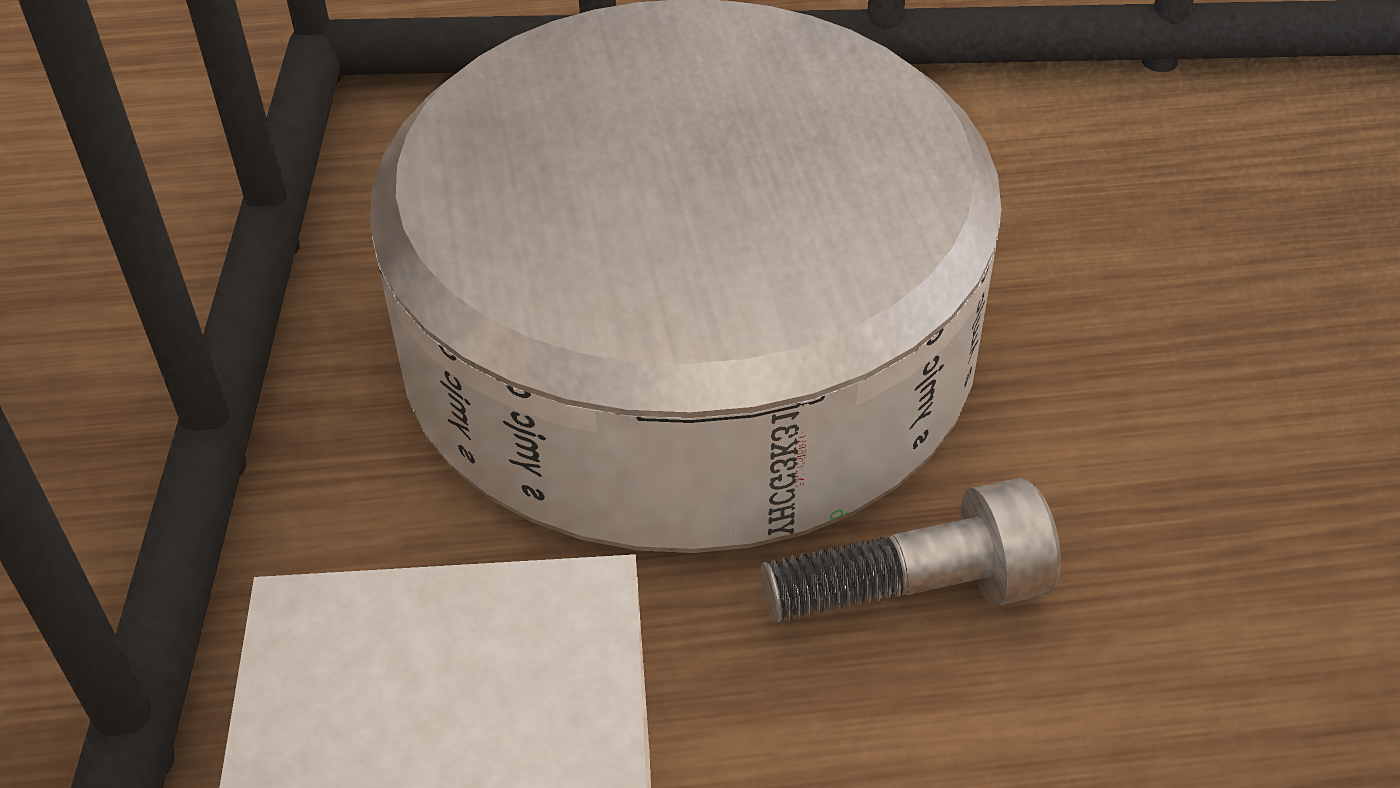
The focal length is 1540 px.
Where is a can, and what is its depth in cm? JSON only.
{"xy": [687, 272], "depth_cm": 19.1}
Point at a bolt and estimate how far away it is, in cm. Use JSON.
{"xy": [966, 550], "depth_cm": 19.1}
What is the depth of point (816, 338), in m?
0.18
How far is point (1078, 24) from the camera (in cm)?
27.1
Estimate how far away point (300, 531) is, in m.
0.21
